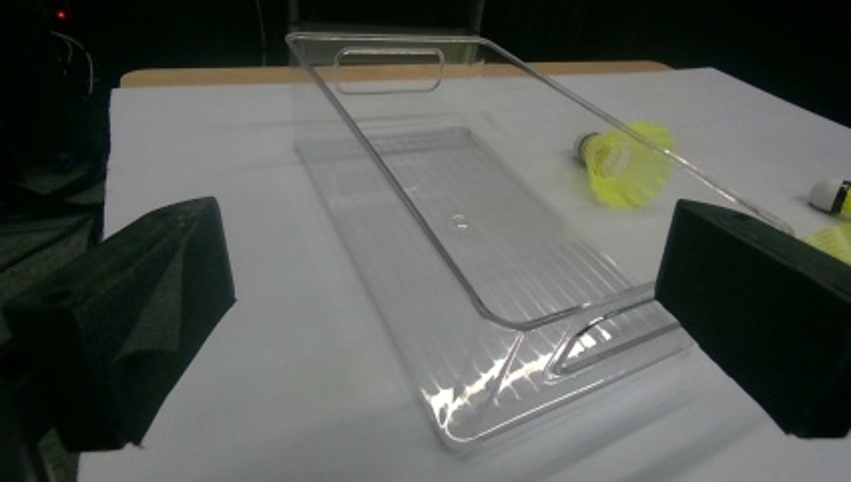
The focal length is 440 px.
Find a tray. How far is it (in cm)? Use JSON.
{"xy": [506, 266], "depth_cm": 25.7}
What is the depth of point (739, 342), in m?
0.074
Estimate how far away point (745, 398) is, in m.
0.209
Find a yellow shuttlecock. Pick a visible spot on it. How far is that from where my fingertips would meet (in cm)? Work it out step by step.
Where the fingertips would meet: at (445, 222), depth: about 10.8 cm
Yellow shuttlecock: at (627, 165), depth: about 24.6 cm
Forward = object depth - fingertip depth = 24.6 - 10.8 = 13.8 cm
Right of the fingertips: about 10.9 cm
Down from the fingertips: about -3.8 cm
Distance = sqrt(forward^2 + right^2 + down^2) = sqrt(13.8^2 + 10.9^2 + (-3.8)^2) = 18.0 cm
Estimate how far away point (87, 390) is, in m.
0.054
